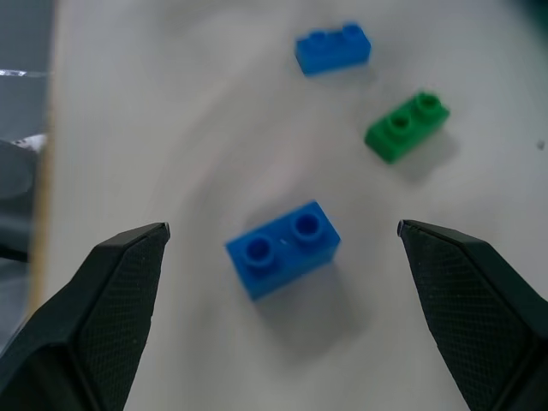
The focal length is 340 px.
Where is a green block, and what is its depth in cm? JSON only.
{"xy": [400, 130], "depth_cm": 14.9}
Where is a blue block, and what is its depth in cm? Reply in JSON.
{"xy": [271, 256], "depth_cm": 11.2}
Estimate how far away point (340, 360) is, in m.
0.12
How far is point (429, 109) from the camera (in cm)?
15.1
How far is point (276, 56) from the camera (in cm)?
19.1
